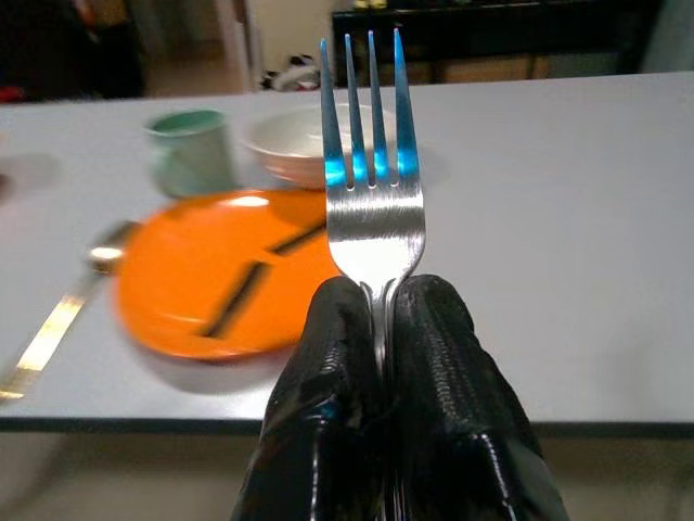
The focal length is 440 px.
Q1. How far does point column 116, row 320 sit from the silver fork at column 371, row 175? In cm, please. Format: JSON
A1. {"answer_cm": 27.4}

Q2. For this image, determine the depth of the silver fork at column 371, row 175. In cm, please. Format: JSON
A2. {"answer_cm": 12.0}

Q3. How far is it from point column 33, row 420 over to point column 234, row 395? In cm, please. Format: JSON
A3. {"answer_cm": 12.0}

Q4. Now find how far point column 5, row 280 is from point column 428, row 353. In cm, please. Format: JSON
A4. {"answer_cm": 41.6}

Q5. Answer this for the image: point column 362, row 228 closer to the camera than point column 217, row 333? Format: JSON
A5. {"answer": true}

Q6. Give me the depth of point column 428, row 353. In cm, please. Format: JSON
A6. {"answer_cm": 6.9}

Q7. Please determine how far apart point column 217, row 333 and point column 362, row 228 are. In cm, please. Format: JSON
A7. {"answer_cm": 21.7}

